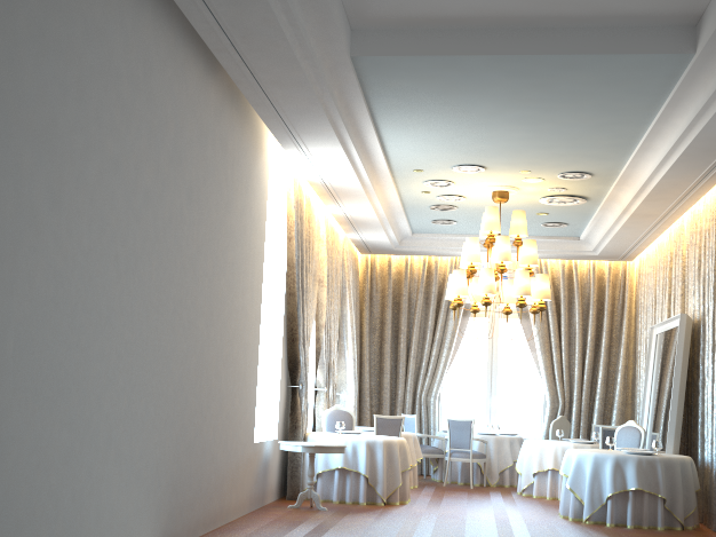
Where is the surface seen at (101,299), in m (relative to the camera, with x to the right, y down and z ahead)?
(-1.67, 0.20, 6.52)

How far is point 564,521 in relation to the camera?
1216cm

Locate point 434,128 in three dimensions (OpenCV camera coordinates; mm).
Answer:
(833, -1539, 11303)

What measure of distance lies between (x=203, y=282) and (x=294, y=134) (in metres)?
2.45

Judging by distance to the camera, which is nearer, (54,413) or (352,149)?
(54,413)

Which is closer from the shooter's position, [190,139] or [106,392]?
[106,392]

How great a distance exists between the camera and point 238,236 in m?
10.3

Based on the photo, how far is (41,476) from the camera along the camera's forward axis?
5.66m

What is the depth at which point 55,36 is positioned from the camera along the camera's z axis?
5.70 metres

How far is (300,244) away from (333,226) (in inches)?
115

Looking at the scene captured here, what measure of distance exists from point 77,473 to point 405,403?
42.3ft

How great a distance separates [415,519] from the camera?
11.5m

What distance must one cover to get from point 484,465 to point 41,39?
12.6 m

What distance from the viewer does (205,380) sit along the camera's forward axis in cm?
915

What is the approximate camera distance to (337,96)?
988cm

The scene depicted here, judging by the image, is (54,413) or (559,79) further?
(559,79)

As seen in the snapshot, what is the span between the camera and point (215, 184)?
932 centimetres

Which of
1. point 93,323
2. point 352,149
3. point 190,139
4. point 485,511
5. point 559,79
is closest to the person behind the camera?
point 93,323

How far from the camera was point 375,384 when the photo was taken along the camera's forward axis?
19185 millimetres

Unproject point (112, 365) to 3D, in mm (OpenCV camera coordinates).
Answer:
(-1658, 657, 6757)

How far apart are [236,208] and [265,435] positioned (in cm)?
370

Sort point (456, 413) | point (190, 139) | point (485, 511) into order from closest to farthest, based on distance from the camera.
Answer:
point (190, 139) → point (485, 511) → point (456, 413)

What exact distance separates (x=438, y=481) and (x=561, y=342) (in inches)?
139
